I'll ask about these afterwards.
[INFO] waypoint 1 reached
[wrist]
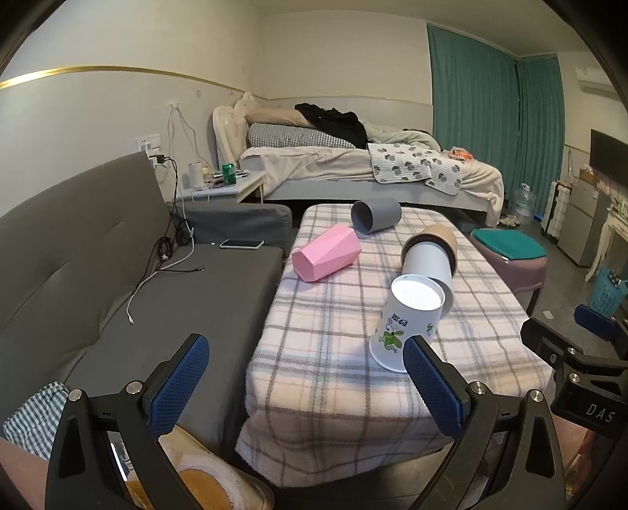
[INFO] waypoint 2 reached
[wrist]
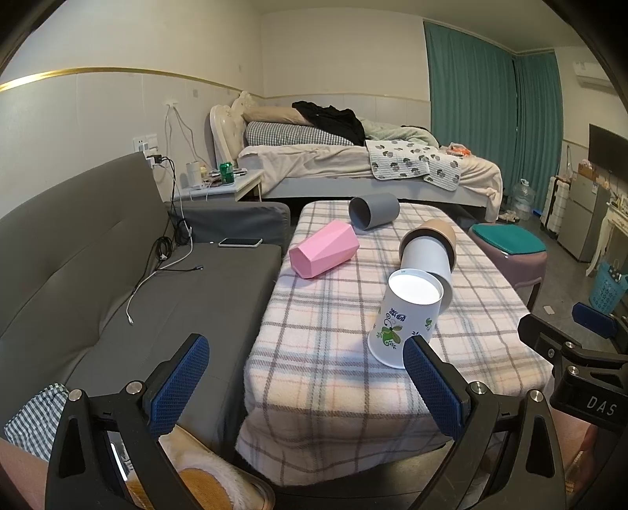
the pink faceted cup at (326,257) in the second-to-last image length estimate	4.3in.
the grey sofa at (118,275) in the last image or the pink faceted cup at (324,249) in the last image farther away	The grey sofa.
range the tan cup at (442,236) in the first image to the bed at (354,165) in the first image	51.9in.
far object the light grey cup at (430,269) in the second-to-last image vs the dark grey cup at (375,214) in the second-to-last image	The dark grey cup.
